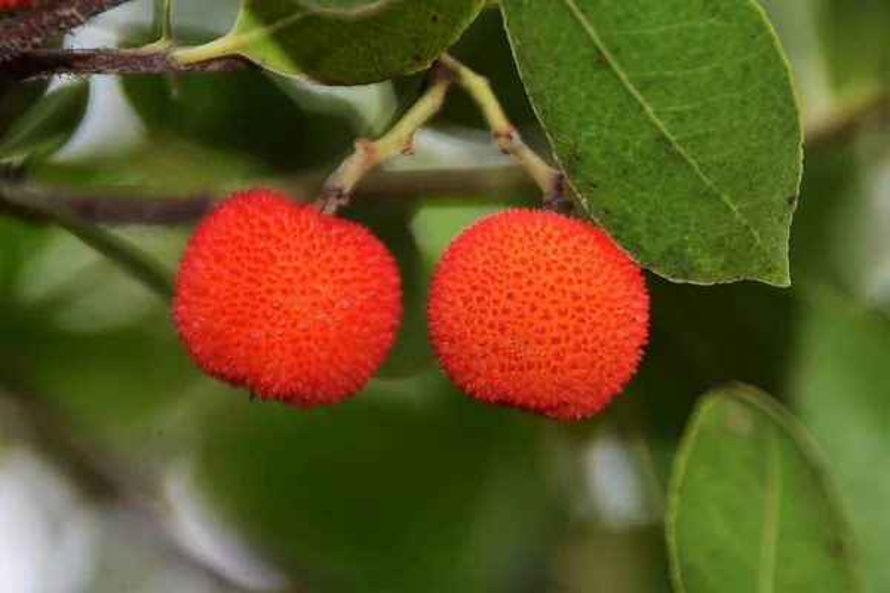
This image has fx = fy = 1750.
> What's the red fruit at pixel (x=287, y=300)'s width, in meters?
0.020 m.
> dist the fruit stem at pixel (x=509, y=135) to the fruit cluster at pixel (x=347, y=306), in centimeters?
2.3 cm.
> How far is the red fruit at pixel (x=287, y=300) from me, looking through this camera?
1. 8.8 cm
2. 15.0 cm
2
